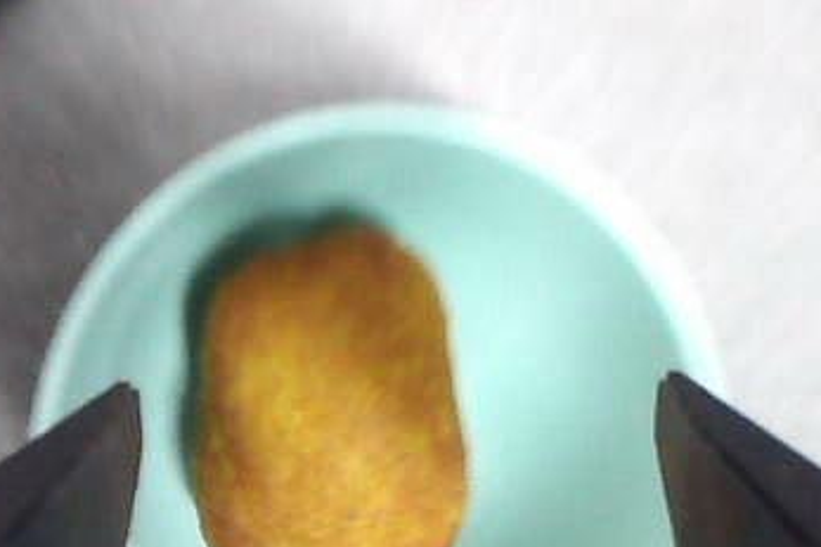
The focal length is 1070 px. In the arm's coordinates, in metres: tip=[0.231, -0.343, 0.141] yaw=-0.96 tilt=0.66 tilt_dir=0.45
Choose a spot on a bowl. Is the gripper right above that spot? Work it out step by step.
Bowl: at (576, 195)
Going straight down, the gripper lands at: (359, 433)
Gap right in the image ≈ 0.041 m
Gap up in the image ≈ 0.045 m
Image right, in the arm's axes = (cos(yaw), sin(yaw)) = (cos(-0.96), sin(-0.96)) = (0.574, -0.819)
Image up, in the arm's axes = (-sin(yaw), cos(yaw)) = (0.819, 0.574)
Move = gap right * image right + gap up * image up = 0.041 * (0.574, -0.819) + 0.045 * (0.819, 0.574) = (0.060, -0.008) m
Goal = tip + move = (0.231, -0.343) + (0.060, -0.008) = (0.291, -0.351) m
Distance to move = sqrt(0.060^2 + (-0.008)^2) = 0.061 m
Lined up (within 0.02 m)? 0.061 >= 0.02, so no
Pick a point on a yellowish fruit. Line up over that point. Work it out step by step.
Yellowish fruit: at (330, 408)
Going straight down, the gripper lands at: (359, 433)
Gap right in the image ≈ -0.005 m
Gap up in the image ≈ 0.005 m
Image right, in the arm's axes = (cos(yaw), sin(yaw)) = (cos(-0.96), sin(-0.96)) = (0.574, -0.819)
Image up, in the arm's axes = (-sin(yaw), cos(yaw)) = (0.819, 0.574)
Move = gap right * image right + gap up * image up = -0.005 * (0.574, -0.819) + 0.005 * (0.819, 0.574) = (0.001, 0.007) m
Goal = tip + move = (0.231, -0.343) + (0.001, 0.007) = (0.232, -0.336) m
Distance to move = sqrt(0.001^2 + 0.007^2) = 0.007 m
Lined up to begin with (within 0.02 m)? 0.007 < 0.02, so yes
